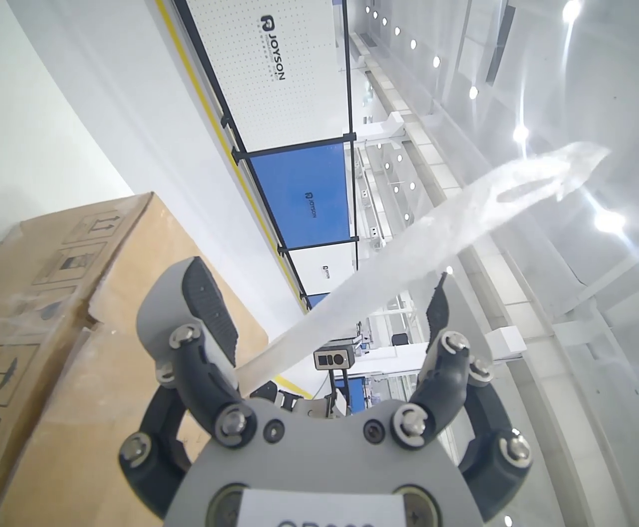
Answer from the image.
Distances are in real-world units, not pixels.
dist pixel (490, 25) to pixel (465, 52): 0.89 m
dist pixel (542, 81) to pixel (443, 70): 2.95 m
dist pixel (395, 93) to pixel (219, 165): 8.04 m
